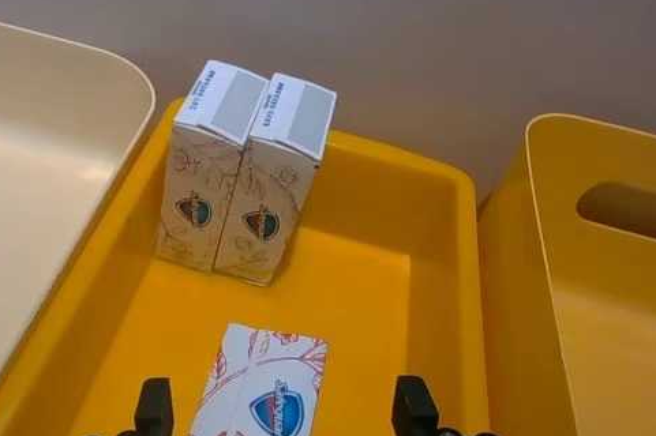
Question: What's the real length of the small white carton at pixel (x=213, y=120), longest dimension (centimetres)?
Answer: Probably 11.0 cm.

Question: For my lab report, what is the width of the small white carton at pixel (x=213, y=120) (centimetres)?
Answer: Close to 3.3 cm.

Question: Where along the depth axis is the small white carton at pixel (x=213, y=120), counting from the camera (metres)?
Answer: 0.246 m, roughly.

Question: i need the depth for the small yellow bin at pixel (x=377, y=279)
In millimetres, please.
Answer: About 337 mm from the camera.

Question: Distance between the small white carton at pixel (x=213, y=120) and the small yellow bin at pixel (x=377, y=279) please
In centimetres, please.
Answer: Around 15.1 cm, point to point.

